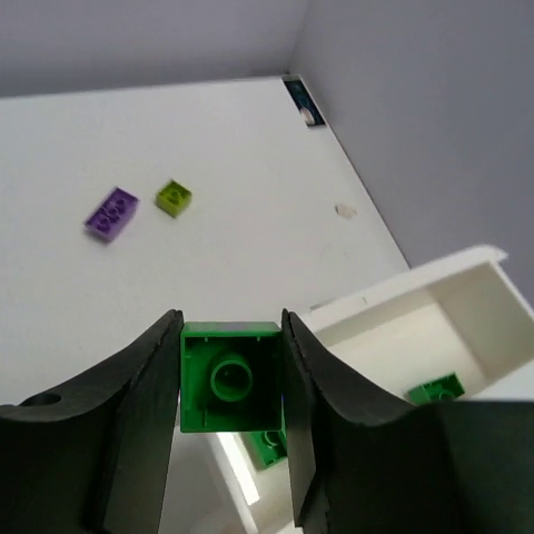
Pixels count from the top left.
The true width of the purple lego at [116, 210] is 4 cm.
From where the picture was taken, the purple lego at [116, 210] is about 50 cm away.
